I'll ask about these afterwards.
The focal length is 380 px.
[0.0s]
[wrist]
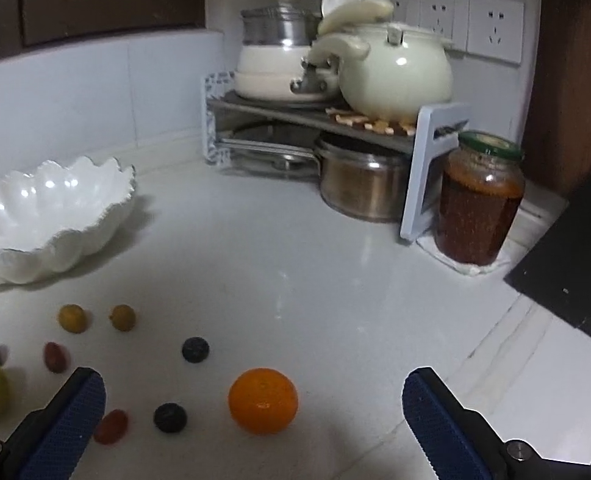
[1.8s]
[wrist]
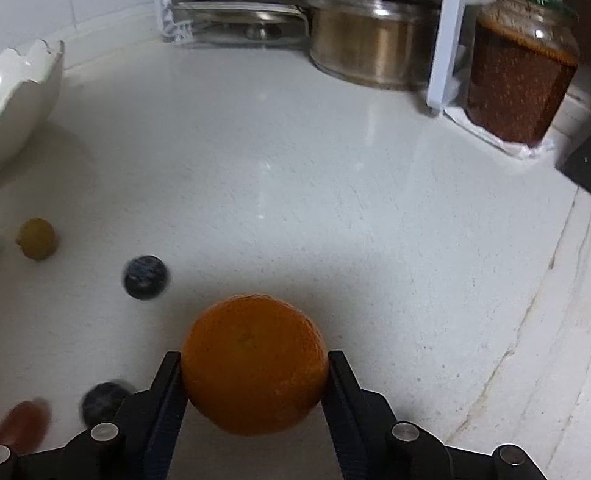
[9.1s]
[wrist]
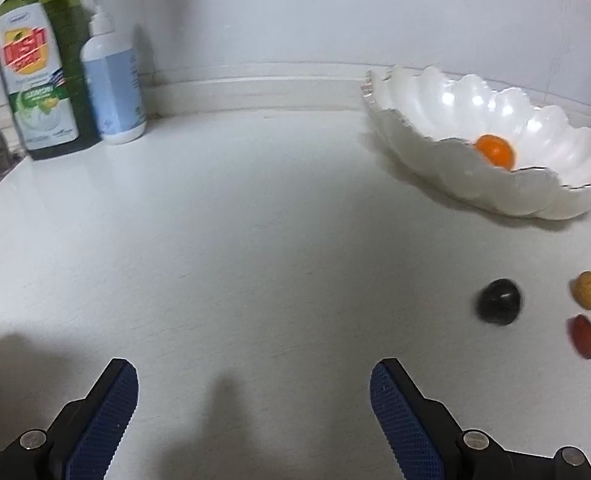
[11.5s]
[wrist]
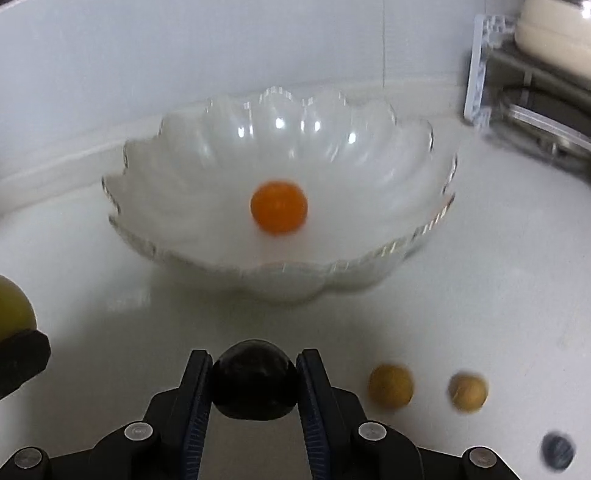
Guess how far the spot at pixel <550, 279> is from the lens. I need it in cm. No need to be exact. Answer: 27 centimeters.
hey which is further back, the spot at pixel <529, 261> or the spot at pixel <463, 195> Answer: The spot at pixel <463, 195>.
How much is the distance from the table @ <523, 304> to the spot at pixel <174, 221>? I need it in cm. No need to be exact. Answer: 30 centimeters.
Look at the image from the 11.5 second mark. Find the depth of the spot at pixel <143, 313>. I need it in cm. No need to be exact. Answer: 26 centimeters.
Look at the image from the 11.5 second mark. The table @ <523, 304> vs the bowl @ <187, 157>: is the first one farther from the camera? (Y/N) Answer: N.
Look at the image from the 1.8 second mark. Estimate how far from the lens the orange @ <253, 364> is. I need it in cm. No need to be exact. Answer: 9 centimeters.
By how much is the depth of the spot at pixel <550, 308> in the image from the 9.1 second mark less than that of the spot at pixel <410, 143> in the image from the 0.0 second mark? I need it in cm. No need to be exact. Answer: 19 centimeters.
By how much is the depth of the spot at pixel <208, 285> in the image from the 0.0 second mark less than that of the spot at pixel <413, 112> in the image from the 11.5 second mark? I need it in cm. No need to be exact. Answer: 14 centimeters.
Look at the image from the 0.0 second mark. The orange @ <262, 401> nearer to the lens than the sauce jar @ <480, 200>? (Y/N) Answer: Y.
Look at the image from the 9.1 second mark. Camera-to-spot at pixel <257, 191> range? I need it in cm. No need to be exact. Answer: 31 centimeters.
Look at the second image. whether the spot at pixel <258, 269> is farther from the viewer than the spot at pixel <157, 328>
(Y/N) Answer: Y.
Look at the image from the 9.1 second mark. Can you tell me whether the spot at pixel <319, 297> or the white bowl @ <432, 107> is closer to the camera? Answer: The spot at pixel <319, 297>.
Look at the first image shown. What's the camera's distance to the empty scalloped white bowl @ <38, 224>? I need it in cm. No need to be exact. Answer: 44 centimeters.
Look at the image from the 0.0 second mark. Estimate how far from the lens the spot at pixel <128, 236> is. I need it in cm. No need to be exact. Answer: 44 centimeters.
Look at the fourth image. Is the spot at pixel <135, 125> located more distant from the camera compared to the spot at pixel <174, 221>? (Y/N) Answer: Y.
